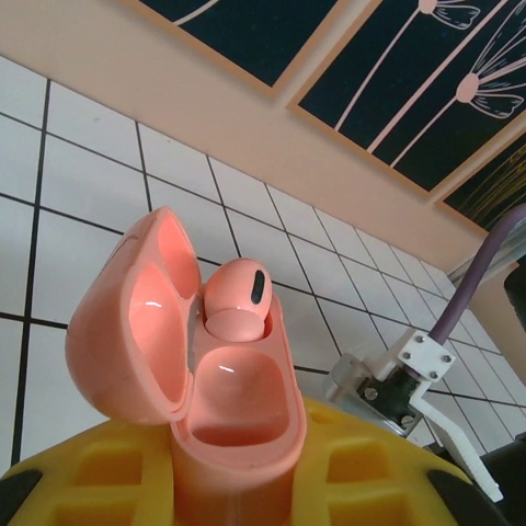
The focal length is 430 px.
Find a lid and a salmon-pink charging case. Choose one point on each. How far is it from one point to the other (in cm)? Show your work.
Lid: pixel (128, 331), depth ~ 6.1 cm
Salmon-pink charging case: pixel (233, 411), depth ~ 7.5 cm
Difference across the image ~ 2.2 cm
Depth difference = 7.5 - 6.1 = 1.4 cm
Total distance = sqrt(difference across the image**2 + depth difference**2) = sqrt(2.2**2 + 1.4**2) = 2.6 cm
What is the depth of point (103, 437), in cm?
7.2
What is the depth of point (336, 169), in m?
0.62
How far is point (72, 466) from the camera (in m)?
0.07
